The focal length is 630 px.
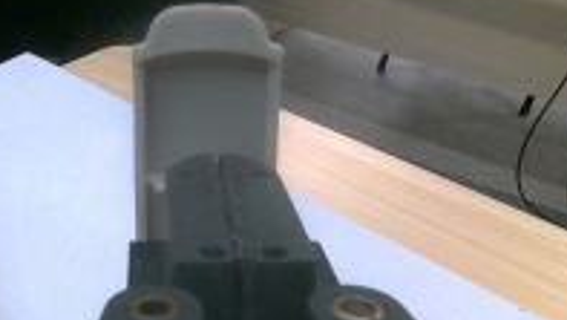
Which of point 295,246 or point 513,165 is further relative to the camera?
point 513,165

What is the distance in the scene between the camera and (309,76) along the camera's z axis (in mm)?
2021

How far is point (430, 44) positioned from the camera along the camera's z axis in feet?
4.80

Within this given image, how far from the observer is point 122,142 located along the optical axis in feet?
1.30

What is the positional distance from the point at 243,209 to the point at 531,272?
310 mm

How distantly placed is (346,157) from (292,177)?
4.6cm

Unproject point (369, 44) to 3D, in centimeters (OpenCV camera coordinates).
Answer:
(19.2, -26.8, 152.9)

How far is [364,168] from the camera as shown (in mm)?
435

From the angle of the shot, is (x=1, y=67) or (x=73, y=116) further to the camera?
(x=1, y=67)

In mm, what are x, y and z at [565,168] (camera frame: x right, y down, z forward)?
(670, 22, 1679)

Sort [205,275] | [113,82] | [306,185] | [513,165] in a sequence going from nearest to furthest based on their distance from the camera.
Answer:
[205,275], [306,185], [113,82], [513,165]

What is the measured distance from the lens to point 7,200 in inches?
13.19

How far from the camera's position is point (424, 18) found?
4.735ft

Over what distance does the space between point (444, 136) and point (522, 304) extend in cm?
147.4

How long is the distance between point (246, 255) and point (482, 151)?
1.74 meters

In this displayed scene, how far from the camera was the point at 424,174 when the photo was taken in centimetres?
43.6

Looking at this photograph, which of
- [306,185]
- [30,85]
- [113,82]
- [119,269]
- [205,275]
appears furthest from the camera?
[113,82]

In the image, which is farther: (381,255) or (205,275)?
(381,255)

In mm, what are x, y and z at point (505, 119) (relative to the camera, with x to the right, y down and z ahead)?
(597, -110, 1881)

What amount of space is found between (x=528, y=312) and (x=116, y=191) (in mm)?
217

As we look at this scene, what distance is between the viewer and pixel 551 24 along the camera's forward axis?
133.4 centimetres

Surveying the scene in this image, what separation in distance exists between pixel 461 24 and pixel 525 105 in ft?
2.11

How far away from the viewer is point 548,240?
395 mm
